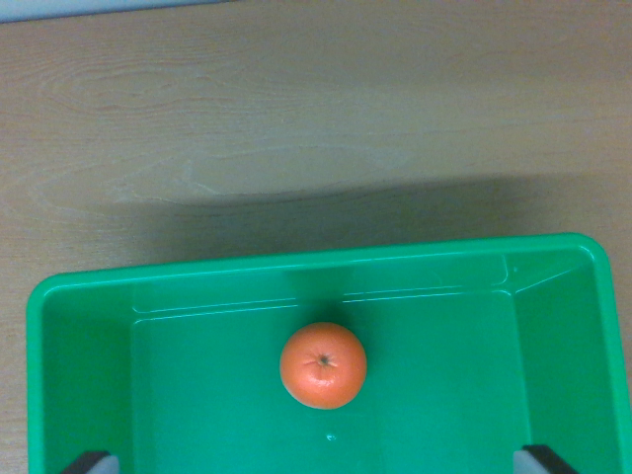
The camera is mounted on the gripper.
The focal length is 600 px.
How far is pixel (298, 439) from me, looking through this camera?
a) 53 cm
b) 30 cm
a)
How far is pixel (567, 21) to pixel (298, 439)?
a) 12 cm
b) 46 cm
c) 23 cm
b)
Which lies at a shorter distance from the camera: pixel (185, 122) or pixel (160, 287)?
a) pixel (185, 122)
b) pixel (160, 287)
b)
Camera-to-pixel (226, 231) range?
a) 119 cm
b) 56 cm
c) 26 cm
b)
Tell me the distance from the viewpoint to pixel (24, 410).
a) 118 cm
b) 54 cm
b)
